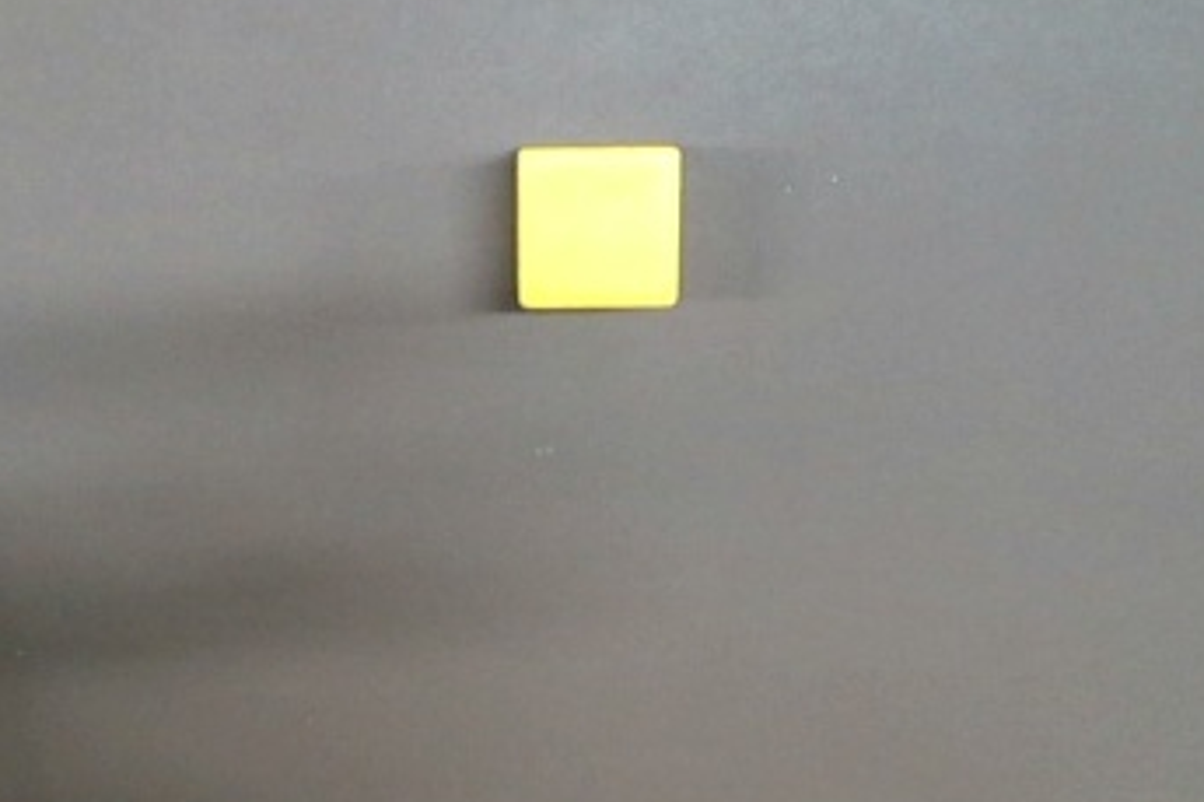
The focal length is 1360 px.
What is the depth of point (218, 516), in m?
0.495
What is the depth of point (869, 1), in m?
0.450
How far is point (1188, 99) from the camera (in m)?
0.454
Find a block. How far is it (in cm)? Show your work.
Pixel: (600, 204)
Opposite edges: (519, 227), (680, 227)
Apparent size = 680 - 519 = 161 px
Real size ~ 5.2 cm
Depth = focal length * real size / apparent size = 1360 * 5.2 / 161 = 43.9 cm
